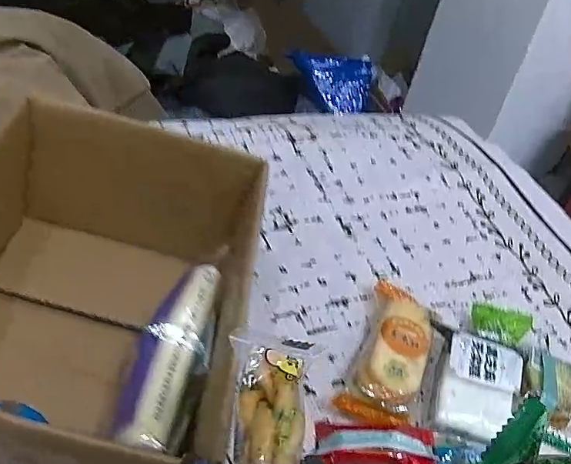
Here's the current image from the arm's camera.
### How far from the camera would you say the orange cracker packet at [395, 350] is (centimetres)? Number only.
32.1

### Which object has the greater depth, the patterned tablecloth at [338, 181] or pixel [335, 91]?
pixel [335, 91]

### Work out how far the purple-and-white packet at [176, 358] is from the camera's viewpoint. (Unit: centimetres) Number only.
25.9

